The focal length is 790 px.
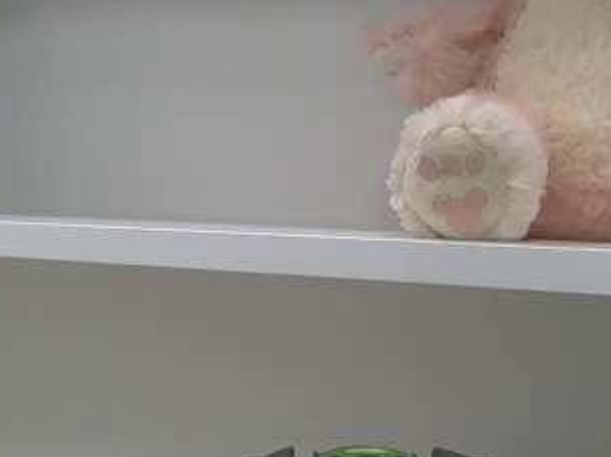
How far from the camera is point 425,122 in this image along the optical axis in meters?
0.344

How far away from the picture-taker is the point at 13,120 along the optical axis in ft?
2.242

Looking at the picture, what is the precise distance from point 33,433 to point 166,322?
16.9cm

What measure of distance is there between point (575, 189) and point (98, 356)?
425mm

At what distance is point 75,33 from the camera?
0.660 meters

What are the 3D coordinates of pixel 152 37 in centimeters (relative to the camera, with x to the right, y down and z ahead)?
(-11.9, -14.9, 63.7)

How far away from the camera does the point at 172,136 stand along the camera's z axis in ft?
2.074

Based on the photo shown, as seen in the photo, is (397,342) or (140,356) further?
(140,356)

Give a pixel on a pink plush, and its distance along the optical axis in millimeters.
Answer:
(609,29), 401 millimeters

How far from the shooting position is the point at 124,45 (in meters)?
0.645

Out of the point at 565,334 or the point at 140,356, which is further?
the point at 140,356

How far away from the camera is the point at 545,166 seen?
1.141ft

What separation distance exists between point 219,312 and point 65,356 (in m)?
0.150

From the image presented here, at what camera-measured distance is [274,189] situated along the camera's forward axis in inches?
23.83

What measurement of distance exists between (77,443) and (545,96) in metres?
0.483

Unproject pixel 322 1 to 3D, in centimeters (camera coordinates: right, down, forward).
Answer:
(1.3, -16.5, 58.9)

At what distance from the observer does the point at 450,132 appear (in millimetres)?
337

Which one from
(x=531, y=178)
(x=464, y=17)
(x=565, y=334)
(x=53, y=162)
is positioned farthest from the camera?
(x=53, y=162)
